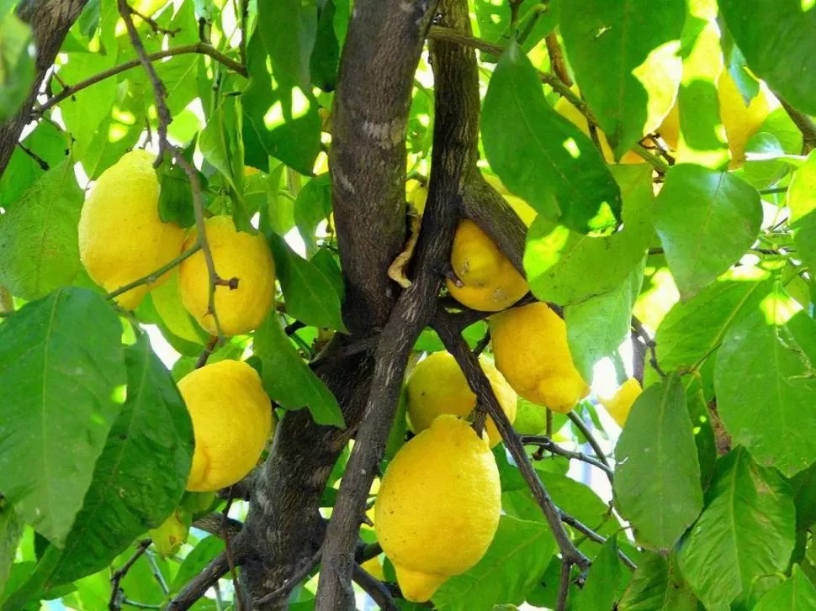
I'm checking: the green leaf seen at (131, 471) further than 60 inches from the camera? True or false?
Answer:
false
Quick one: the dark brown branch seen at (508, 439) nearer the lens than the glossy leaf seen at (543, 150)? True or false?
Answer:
false
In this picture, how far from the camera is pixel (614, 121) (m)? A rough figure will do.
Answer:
about 0.68 meters
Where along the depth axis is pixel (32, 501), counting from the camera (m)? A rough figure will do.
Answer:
about 0.64 meters
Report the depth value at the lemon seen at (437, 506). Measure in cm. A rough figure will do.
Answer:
about 86 centimeters
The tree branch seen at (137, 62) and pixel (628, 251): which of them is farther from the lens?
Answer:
the tree branch seen at (137, 62)
